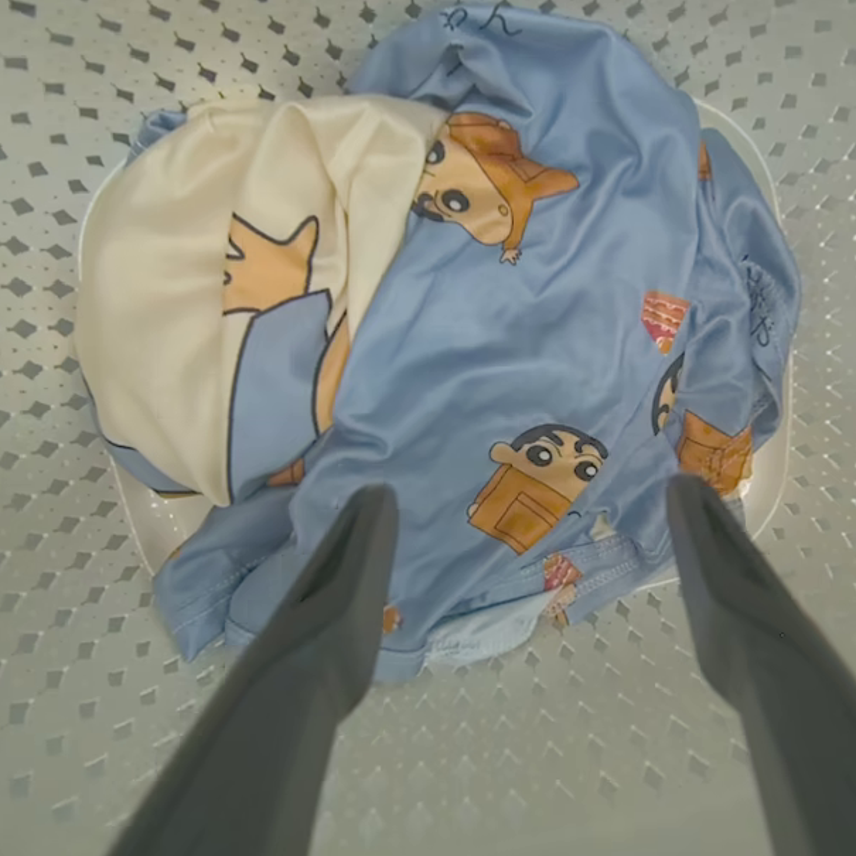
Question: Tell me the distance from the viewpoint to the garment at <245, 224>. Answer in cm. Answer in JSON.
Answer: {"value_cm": 19}

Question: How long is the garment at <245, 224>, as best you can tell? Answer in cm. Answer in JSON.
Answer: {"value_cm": 12}

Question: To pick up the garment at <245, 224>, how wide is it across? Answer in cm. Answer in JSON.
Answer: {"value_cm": 8}

